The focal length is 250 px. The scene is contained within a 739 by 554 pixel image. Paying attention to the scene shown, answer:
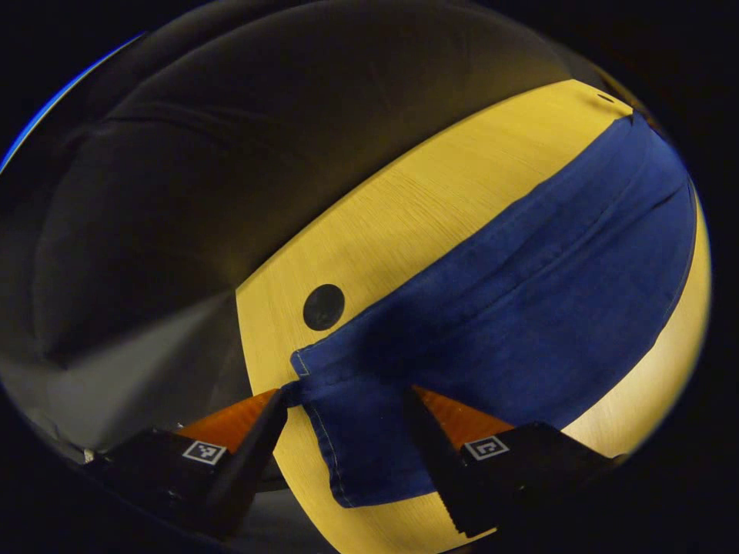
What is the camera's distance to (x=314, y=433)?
19.0 cm

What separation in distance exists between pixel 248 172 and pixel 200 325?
0.27m

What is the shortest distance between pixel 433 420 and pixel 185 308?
1.125 feet

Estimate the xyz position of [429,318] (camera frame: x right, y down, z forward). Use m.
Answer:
(0.049, 0.038, 0.197)

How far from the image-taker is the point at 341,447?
170 millimetres

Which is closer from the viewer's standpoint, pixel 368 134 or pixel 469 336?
pixel 469 336

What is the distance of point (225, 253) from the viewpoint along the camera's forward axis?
0.858 ft

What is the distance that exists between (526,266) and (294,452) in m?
0.29

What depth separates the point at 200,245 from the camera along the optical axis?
0.720 ft

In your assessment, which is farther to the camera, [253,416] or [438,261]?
[438,261]

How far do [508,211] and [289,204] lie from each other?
23.2 centimetres

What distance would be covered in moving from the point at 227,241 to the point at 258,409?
216 millimetres

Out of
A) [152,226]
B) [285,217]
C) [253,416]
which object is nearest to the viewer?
[253,416]

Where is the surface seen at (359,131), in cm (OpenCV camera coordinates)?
(-0.7, -17.1, 21.7)

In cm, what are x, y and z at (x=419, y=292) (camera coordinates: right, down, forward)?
(4.3, 1.5, 21.4)

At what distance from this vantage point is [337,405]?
0.641ft

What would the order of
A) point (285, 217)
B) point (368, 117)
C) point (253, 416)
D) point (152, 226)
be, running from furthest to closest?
1. point (285, 217)
2. point (368, 117)
3. point (152, 226)
4. point (253, 416)

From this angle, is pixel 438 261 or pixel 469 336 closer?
pixel 469 336

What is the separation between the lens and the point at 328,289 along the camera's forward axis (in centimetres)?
27.0

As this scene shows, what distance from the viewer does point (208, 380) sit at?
12.36 inches

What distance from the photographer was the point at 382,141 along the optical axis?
0.825 ft

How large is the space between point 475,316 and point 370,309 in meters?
0.10

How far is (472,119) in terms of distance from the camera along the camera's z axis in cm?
28.6
